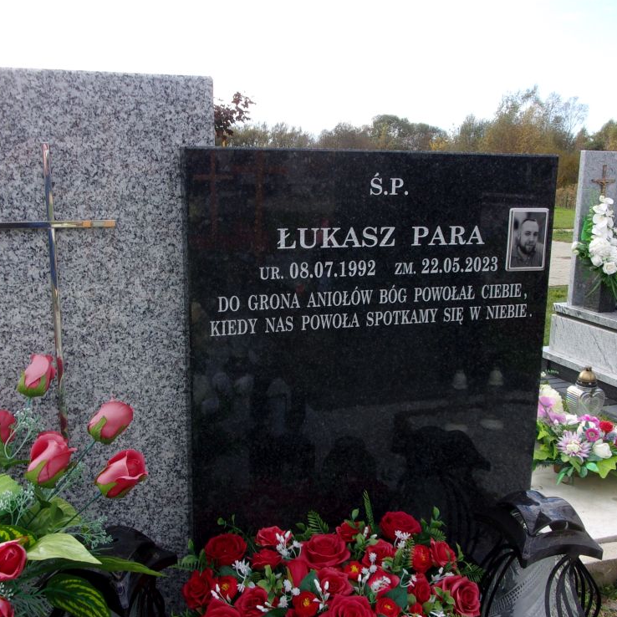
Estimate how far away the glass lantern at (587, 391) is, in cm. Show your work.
Edge pixels: (586, 366), (586, 414)
True size ~ 24.1 cm
Size in pixels = 414 - 366 = 48 px
Focal length ~ 690 px
Depth = focal length * true size / size in pixels = 690 * 24.1 / 48 = 346.4 cm
